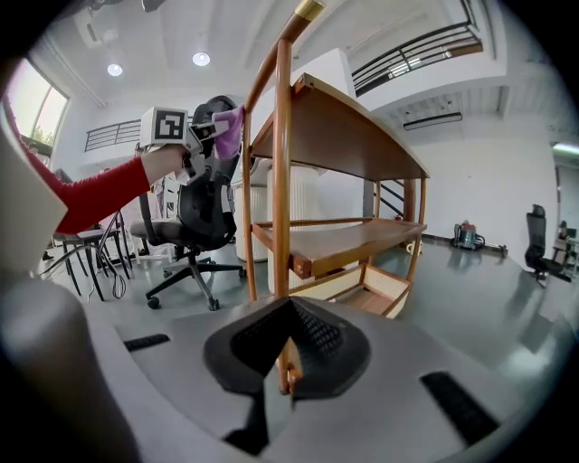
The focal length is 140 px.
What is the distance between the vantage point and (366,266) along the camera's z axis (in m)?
0.688

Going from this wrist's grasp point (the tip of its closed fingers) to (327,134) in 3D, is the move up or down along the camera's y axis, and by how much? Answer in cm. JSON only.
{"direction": "up", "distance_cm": 22.8}

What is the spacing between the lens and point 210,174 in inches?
24.63

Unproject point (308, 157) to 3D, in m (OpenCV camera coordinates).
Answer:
(0.054, -0.209, 0.361)

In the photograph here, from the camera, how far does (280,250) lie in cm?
14.9

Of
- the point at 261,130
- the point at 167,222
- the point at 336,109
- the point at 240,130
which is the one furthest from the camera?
the point at 167,222

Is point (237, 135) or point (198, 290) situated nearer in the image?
point (237, 135)

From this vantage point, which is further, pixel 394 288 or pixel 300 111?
pixel 394 288

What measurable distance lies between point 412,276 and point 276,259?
2.250ft

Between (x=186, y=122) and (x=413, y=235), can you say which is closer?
(x=186, y=122)

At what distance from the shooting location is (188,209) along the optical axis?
0.501 metres

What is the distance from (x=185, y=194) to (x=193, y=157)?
1.184ft

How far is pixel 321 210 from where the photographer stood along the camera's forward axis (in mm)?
1012

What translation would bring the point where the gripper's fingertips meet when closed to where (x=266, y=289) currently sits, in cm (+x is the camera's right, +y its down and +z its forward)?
(-14.2, 31.8, 70.1)

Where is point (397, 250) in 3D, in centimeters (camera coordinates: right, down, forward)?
(135.5, 25.6, 145.3)

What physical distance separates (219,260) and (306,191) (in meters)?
1.095

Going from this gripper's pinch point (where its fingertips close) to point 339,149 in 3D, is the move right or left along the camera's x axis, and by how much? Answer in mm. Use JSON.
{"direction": "right", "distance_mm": 123}

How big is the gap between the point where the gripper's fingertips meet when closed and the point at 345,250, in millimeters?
100

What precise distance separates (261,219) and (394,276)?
1.035m

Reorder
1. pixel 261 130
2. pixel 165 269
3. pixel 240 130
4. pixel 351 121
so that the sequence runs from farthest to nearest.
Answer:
pixel 165 269 → pixel 240 130 → pixel 261 130 → pixel 351 121

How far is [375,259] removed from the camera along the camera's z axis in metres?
1.237

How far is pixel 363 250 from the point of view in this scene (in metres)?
0.183

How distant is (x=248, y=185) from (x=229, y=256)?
3.993 feet

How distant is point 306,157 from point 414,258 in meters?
0.613

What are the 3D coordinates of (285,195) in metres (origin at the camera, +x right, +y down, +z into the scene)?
(-0.005, -0.036, 0.138)

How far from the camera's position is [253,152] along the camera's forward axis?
30.9 cm

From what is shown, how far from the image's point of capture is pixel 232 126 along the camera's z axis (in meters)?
0.280
